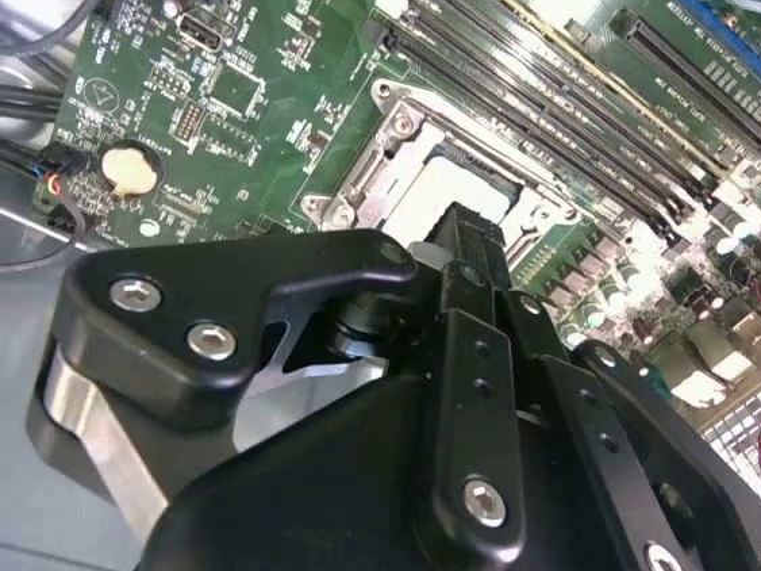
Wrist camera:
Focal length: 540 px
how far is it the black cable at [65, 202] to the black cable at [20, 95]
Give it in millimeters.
47 mm

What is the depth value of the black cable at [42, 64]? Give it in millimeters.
Approximately 204 mm.

